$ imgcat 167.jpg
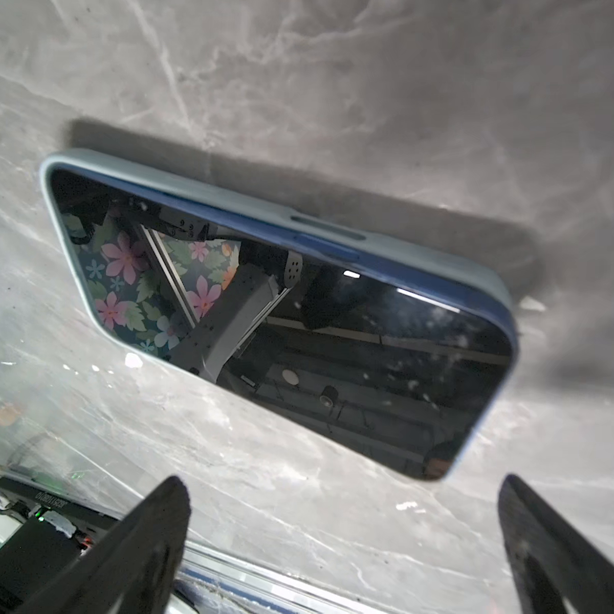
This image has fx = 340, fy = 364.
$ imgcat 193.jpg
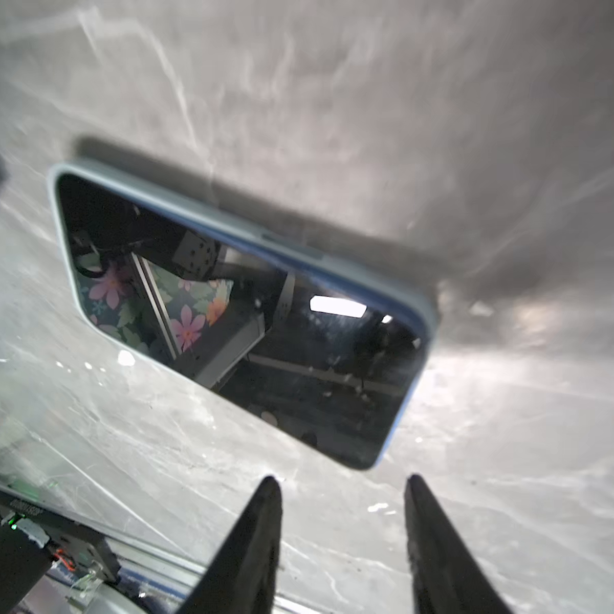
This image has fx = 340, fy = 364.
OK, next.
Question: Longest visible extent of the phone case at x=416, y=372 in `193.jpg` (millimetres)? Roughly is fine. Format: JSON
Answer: {"estimate_mm": 149}

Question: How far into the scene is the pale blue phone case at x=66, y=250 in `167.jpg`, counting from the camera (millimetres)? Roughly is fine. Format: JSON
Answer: {"estimate_mm": 117}

